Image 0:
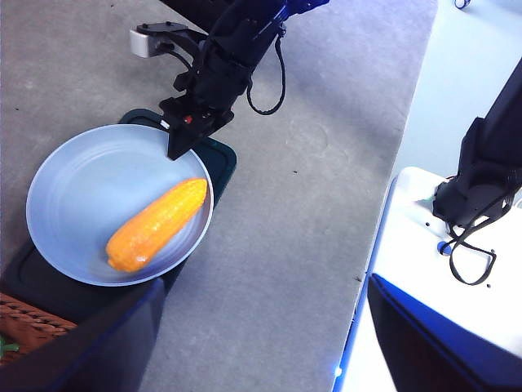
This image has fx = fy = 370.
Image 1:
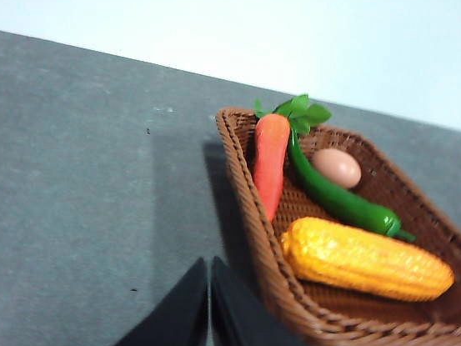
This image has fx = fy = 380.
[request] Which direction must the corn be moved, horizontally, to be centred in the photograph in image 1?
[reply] Left.
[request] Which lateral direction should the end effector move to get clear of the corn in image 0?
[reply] Right.
